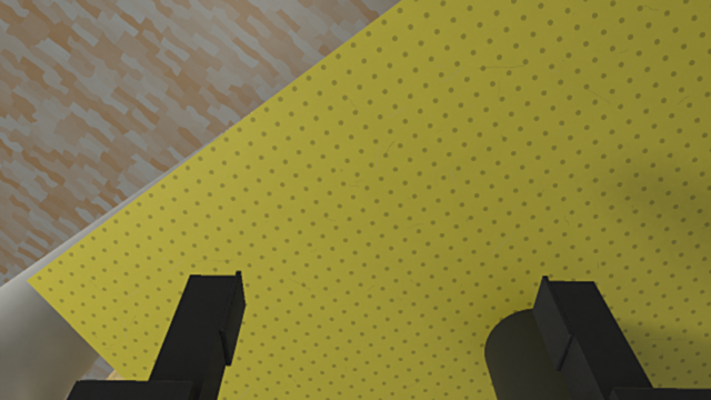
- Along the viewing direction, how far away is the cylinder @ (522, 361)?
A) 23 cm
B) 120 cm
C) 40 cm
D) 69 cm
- A) 23 cm
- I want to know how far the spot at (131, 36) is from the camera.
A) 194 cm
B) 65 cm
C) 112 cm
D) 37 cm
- C) 112 cm
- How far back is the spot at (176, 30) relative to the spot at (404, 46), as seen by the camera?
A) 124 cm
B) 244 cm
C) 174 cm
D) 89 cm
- D) 89 cm
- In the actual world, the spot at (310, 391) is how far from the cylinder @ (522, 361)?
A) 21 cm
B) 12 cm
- B) 12 cm
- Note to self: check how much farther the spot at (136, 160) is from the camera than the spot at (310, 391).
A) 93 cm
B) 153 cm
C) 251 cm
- A) 93 cm
